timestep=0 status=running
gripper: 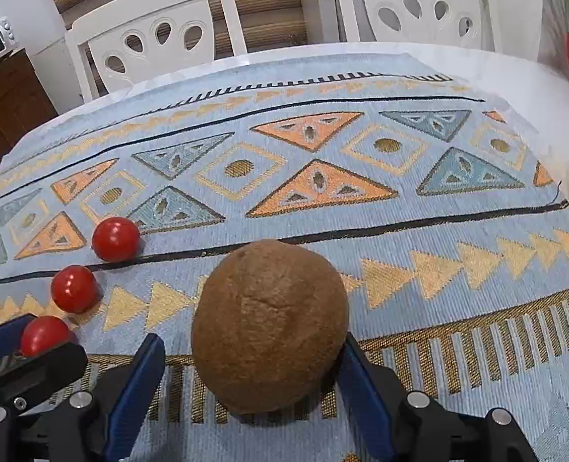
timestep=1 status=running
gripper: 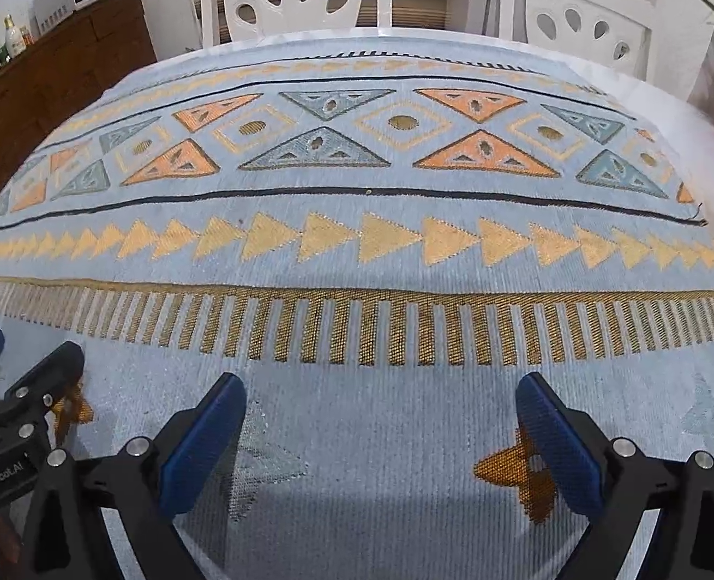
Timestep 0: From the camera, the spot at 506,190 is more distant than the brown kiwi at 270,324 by 77mm.
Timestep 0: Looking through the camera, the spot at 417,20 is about 467mm away.
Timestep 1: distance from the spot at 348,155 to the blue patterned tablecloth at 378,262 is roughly 77mm
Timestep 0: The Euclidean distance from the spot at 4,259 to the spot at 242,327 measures 247mm.
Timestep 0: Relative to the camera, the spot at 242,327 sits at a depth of 88mm.
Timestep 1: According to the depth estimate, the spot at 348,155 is 179mm from the camera.
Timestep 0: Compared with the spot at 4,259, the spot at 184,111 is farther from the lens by 86mm.
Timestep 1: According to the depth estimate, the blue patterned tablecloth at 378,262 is 140mm from the camera.
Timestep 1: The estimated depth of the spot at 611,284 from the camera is 125mm.
